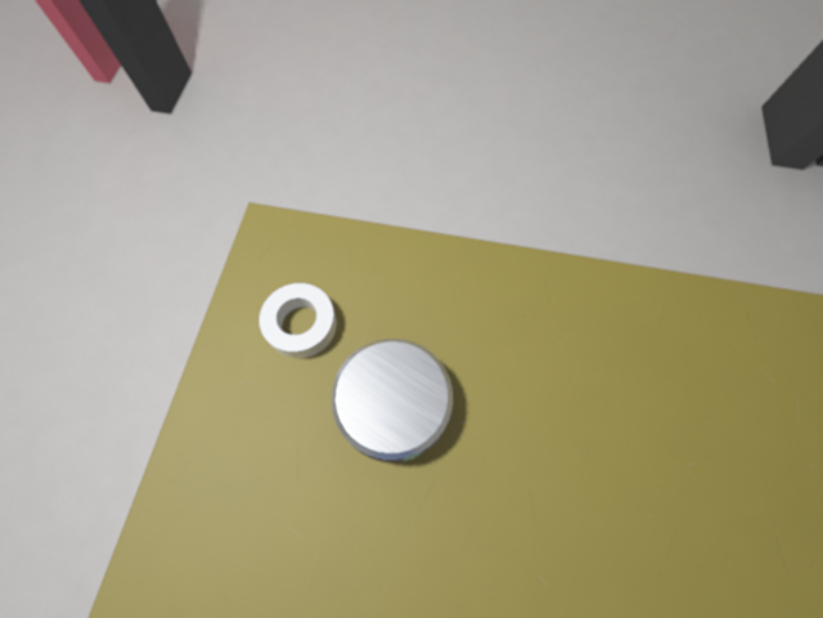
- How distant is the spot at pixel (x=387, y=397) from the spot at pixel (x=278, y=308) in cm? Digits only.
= 11
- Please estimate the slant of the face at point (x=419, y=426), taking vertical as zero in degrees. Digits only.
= 90
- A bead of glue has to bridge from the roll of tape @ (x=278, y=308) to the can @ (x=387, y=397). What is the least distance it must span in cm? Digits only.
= 3
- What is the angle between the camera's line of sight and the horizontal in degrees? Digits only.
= 67
